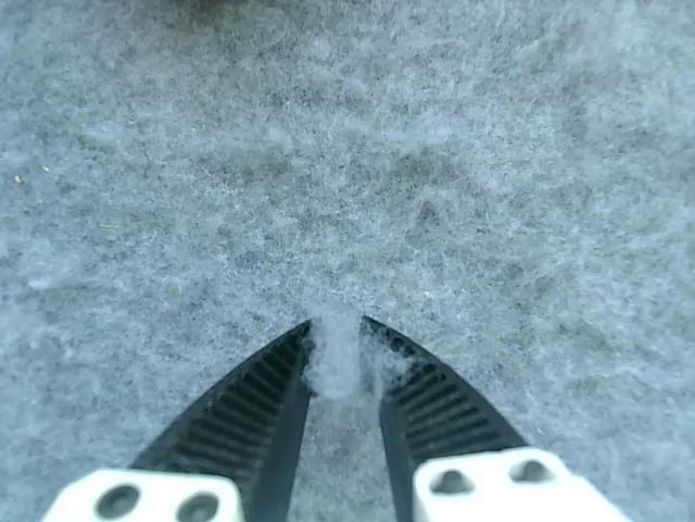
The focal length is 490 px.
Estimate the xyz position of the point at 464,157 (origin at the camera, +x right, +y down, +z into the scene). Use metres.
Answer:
(0.033, -0.029, 0.137)

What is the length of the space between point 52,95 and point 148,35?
0.108 feet

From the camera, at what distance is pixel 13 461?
0.14 metres

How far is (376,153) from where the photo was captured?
13.8cm

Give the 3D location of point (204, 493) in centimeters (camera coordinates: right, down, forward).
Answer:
(-2.1, 3.4, 7.2)

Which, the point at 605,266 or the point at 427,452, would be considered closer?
the point at 427,452

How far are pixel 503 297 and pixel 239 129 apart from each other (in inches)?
3.45

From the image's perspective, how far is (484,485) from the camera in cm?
7.4

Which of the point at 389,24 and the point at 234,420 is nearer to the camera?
the point at 234,420

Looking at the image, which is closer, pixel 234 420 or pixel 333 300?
pixel 234 420

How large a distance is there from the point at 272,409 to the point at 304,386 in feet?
0.06

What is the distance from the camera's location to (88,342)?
0.14m

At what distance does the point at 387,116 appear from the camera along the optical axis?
0.14 m

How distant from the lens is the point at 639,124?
0.446ft

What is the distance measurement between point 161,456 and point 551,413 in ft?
0.32

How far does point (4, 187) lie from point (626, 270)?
0.579 ft

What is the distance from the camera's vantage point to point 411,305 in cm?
13.4

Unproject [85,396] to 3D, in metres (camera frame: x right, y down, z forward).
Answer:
(-0.072, 0.038, 0.136)

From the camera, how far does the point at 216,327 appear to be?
13.6 centimetres

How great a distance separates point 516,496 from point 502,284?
0.230 ft

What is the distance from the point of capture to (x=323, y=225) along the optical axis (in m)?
0.14
